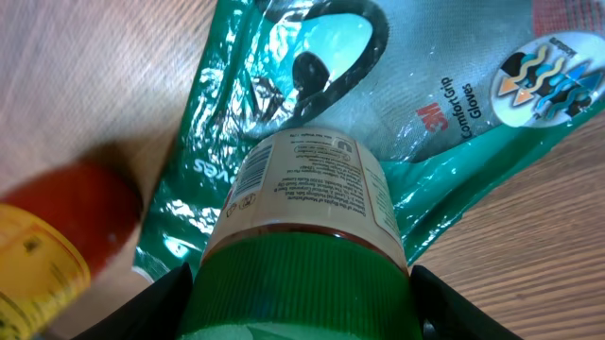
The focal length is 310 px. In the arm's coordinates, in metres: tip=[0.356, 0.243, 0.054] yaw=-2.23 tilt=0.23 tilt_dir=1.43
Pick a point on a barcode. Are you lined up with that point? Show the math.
Barcode: pixel (255, 168)
Where the gripper would land: (327, 173)
Offset right in the picture ≈ -0.019 m
Offset up in the picture ≈ 0.026 m
Picture right, in the arm's axes = (cos(yaw), sin(yaw)) = (cos(-2.23), sin(-2.23)) = (-0.612, -0.790)
Picture up, in the arm's axes = (-sin(yaw), cos(yaw)) = (0.790, -0.612)
Move = offset right × picture right + offset up × picture up = -0.019 × (-0.612, -0.790) + 0.026 × (0.790, -0.612) = (0.032, -0.001) m
Target = tip + move = (0.356, 0.243) + (0.032, -0.001) = (0.388, 0.242) m
Length of the move = √(0.032² + (-0.001)²) = 0.032 m
Lined up (within 0.02 m)? 0.032 ≥ 0.02, so no
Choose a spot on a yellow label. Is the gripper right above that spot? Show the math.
Yellow label: pixel (44, 273)
Where the gripper would land: (327, 173)
Offset right in the picture ≈ -0.113 m
Offset up in the picture ≈ -0.028 m
Picture right, in the arm's axes = (cos(yaw), sin(yaw)) = (cos(-2.23), sin(-2.23)) = (-0.612, -0.790)
Picture up, in the arm's axes = (-sin(yaw), cos(yaw)) = (0.790, -0.612)
Move = offset right × picture right + offset up × picture up = -0.113 × (-0.612, -0.790) + (-0.028) × (0.790, -0.612) = (0.047, 0.106) m
Target = tip + move = (0.356, 0.243) + (0.047, 0.106) = (0.403, 0.349) m
Length of the move = √(0.047² + 0.106²) = 0.116 m
Lined up (within 0.02 m)? 0.116 ≥ 0.02, so no
